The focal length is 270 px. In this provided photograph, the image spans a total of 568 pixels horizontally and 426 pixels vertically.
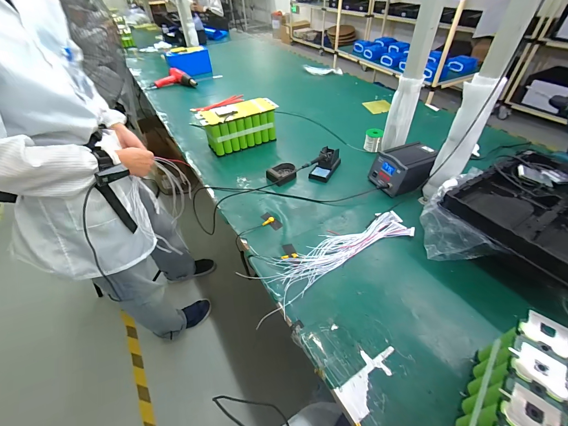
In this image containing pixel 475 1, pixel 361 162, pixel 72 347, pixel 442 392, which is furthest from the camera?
pixel 475 1

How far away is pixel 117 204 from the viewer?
0.70 m

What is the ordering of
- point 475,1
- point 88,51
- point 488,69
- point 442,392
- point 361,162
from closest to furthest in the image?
1. point 442,392
2. point 488,69
3. point 361,162
4. point 475,1
5. point 88,51

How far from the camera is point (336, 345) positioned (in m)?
0.52

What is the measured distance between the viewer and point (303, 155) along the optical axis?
3.471 feet

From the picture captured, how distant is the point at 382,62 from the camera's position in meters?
1.87

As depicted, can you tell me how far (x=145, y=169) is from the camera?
2.444 feet

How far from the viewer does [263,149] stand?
1114 millimetres

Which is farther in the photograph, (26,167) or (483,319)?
(483,319)

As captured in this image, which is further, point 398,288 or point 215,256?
point 215,256

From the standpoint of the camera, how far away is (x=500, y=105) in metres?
2.17

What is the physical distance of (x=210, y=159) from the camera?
104.2 cm

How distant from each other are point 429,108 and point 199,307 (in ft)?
4.70

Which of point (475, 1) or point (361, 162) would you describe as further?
point (475, 1)

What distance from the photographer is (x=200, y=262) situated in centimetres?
145.2

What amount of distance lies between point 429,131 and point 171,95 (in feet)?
4.75

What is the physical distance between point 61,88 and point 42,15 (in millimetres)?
156

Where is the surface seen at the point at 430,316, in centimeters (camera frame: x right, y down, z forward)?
(31.4, 22.0, 56.6)

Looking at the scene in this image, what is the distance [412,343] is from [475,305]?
0.18 metres

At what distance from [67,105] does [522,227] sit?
991mm

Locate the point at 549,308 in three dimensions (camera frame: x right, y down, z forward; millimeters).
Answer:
(575, 208, 575)

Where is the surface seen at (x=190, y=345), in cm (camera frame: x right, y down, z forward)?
(-42.4, 60.0, 119.7)

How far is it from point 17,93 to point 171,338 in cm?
101.1
